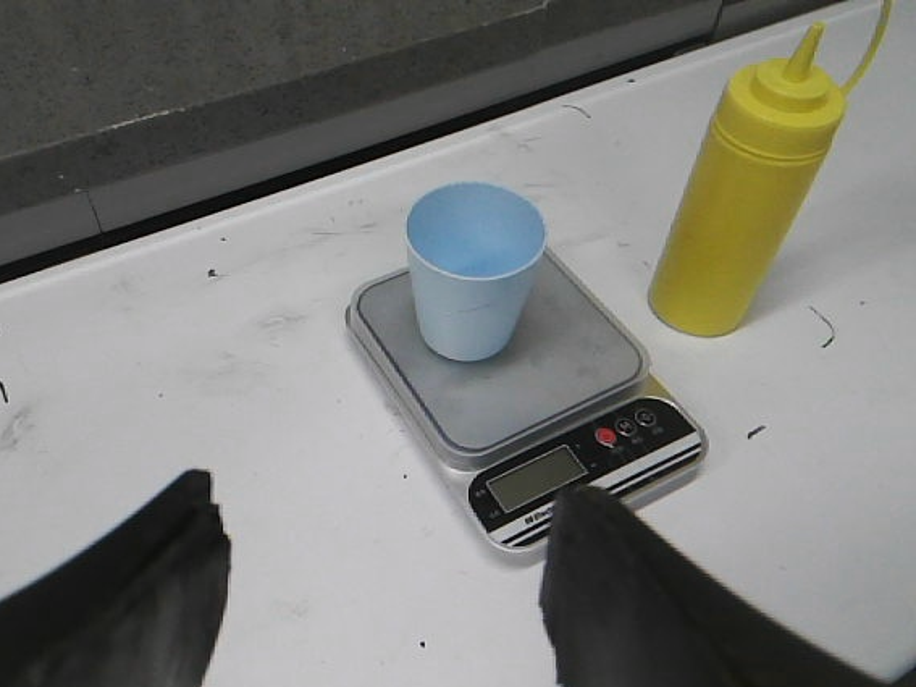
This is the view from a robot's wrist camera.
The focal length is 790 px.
Prompt: If this picture were rotated 180 degrees, would the bottle located at (777, 117) end up to the right or left of the cup?
Response: left

Prompt: If the camera were centred on the cup and should pan to centre the bottle located at (777, 117), which pan direction would be an error, left or right?
Response: left

Prompt: Suppose the image is mirrored top-to-bottom; is the cup then positioned higher in it than the bottle located at (777, 117)?
Response: yes

Prompt: In OpenGL-style texture coordinates with v = 0 at the bottom of the image, which has the smaller v, the cup or the bottle located at (777, 117)?
Response: the cup

